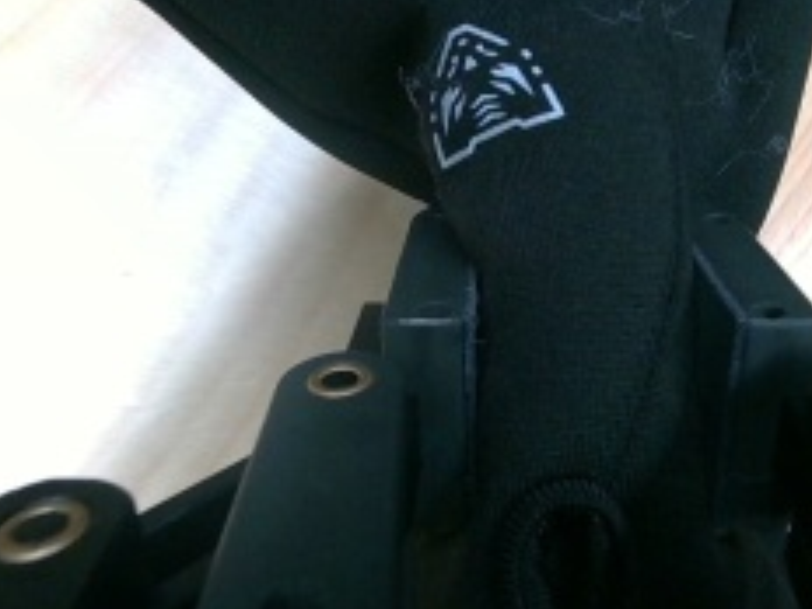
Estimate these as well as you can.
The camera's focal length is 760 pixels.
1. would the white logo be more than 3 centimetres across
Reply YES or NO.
NO.
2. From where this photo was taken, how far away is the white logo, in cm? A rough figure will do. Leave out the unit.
9
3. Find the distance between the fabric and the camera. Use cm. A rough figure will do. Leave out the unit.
9
